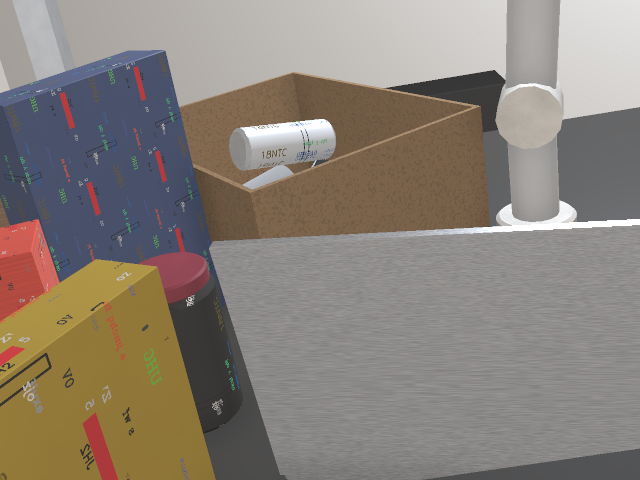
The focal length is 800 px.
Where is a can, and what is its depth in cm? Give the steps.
Position in the image: (282, 144)
Edges: (230, 150), (335, 136)
Apparent size = √((335 − 230)² + (150 − 136)²) = 106 px
True size ≈ 13.9 cm
Depth = focal length × true size ÷ apparent size = 800 × 13.9 ÷ 106 = 104.9 cm
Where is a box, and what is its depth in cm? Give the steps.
Position in the image: (103, 164)
Edges: (8, 218), (194, 174)
Apparent size = √((194 − 8)² + (218 − 174)²) = 191 px
True size ≈ 19.6 cm
Depth = focal length × true size ÷ apparent size = 800 × 19.6 ÷ 191 = 82.1 cm
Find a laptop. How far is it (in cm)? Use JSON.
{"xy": [439, 346], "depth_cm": 52.4}
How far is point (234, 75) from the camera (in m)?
4.17
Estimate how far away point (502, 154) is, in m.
1.23
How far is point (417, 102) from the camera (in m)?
0.97
